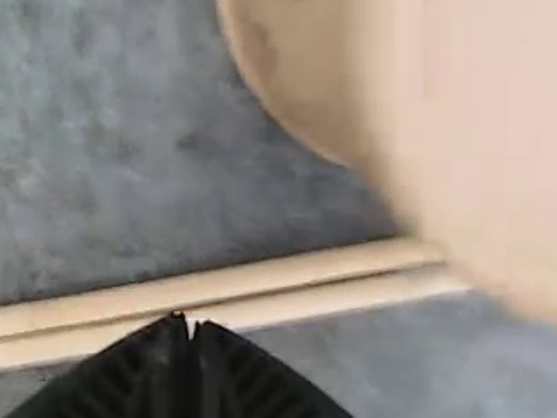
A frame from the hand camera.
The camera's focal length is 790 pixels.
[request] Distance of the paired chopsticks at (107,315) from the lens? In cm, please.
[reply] about 15.5 centimetres
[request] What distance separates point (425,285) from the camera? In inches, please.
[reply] about 6.5 inches
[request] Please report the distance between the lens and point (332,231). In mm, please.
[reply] about 161 millimetres
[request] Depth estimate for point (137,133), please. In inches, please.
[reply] about 5.8 inches
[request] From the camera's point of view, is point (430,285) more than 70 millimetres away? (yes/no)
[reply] yes
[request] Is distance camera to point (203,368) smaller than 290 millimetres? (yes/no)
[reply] yes
